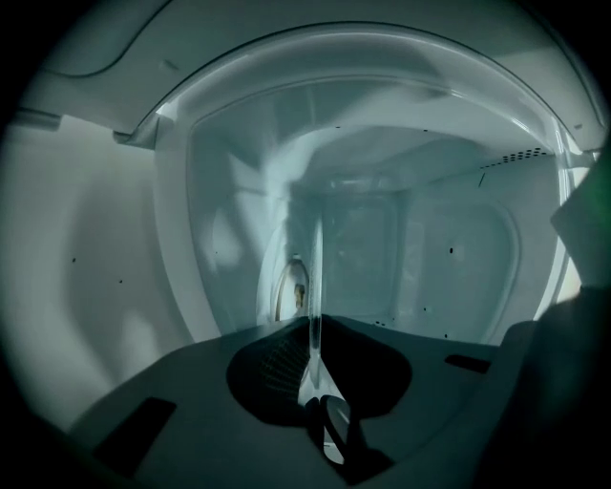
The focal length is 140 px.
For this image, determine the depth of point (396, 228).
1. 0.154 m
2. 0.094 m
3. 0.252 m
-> 3
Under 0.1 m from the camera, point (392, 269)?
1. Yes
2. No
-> 2
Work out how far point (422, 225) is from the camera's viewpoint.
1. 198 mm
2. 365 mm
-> 1
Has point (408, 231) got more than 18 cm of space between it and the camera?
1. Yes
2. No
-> 1
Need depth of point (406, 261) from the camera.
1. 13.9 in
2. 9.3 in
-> 2
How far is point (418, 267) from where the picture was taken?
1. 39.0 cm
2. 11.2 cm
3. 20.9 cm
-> 3
